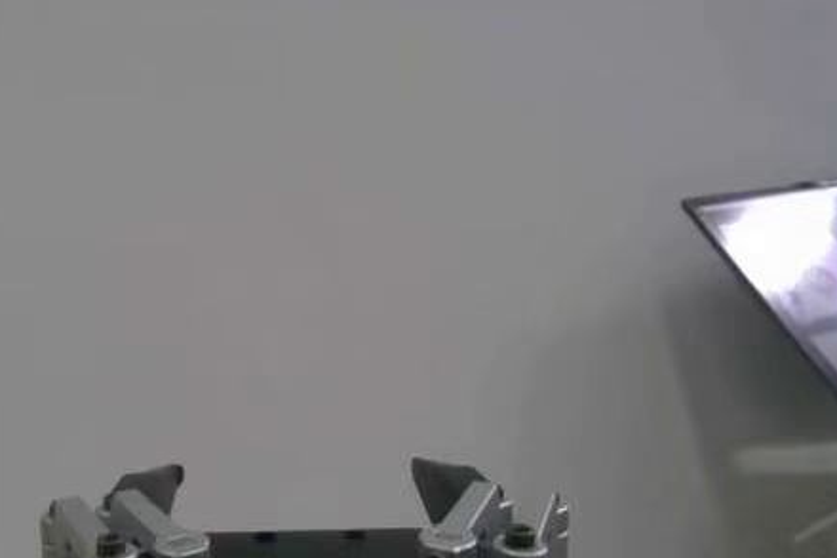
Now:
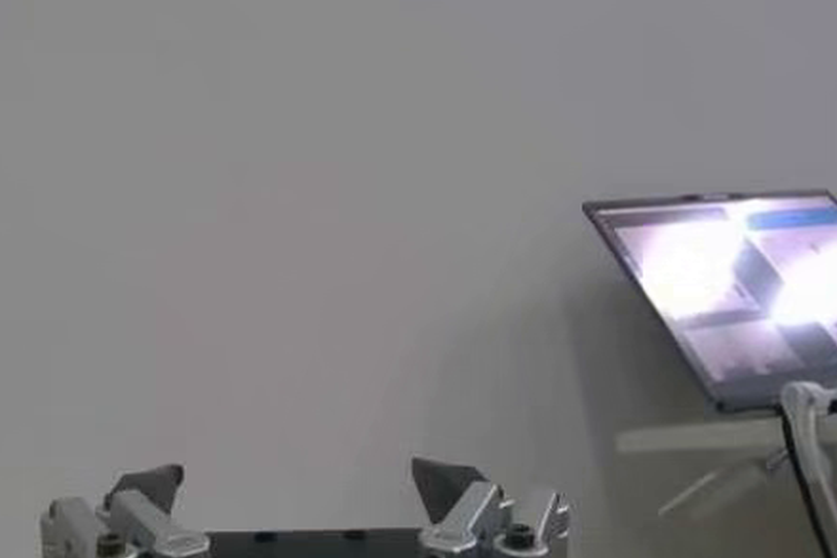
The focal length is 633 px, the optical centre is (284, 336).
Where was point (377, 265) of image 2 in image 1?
[457, 277]
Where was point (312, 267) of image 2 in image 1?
[388, 283]
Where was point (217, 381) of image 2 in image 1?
[295, 407]
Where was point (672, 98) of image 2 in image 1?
[775, 75]
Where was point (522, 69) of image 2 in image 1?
[603, 57]
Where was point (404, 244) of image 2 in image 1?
[484, 254]
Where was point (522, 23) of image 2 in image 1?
[601, 8]
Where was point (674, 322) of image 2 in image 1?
[797, 327]
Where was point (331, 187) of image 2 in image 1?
[404, 198]
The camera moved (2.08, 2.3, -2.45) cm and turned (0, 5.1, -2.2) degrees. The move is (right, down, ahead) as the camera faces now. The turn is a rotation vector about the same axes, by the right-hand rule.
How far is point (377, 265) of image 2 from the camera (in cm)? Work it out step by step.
Match in image 1: (457, 277)
Lens distortion: small
Without the rotation = (457, 277) rotated by (0, -5.1, 2.2) degrees = (400, 284)
Shift in x = 400 − 377 = 23 px
Pixels from centre = 400 − 284 = 116 px
Depth = (focal length × move right − pixels from centre × move ahead) / shift = (633 × 2.08 − 116 × (-2.45)) / 23 = (1316.64 − (-284.2)) / 23 = 1600.84 / 23 = 69.6 cm
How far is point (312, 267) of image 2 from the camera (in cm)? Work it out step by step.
Match in image 1: (388, 283)
Lens distortion: small
Without the rotation = (388, 283) rotated by (0, -5.1, 2.2) degrees = (333, 286)
Shift in x = 333 − 312 = 21 px
Pixels from centre = 333 − 284 = 49 px
Depth = (focal length × move right − pixels from centre × move ahead) / shift = (633 × 2.08 − 49 × (-2.45)) / 21 = (1316.64 − (-120.05)) / 21 = 1436.69 / 21 = 68.4 cm
